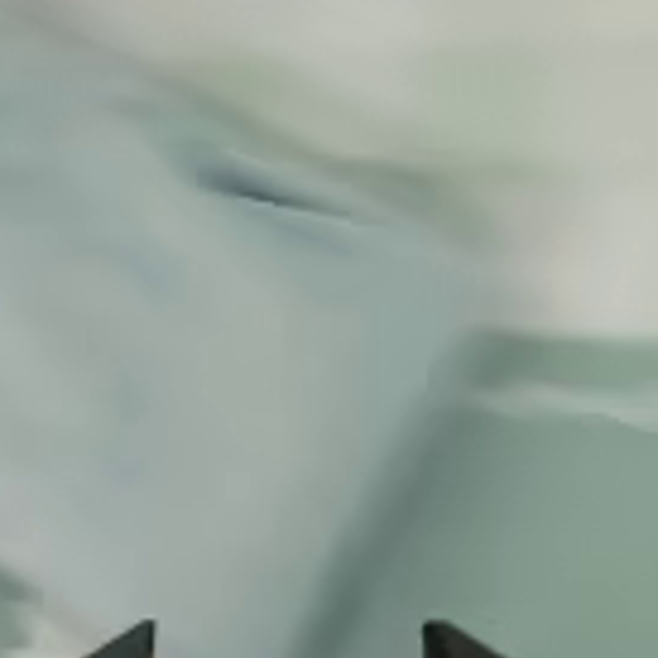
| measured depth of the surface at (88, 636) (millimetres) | 404 |
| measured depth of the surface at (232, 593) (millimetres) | 364 |
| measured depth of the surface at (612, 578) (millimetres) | 304 |
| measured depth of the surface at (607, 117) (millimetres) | 293 |
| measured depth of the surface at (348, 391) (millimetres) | 338 |
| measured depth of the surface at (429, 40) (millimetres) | 314 |
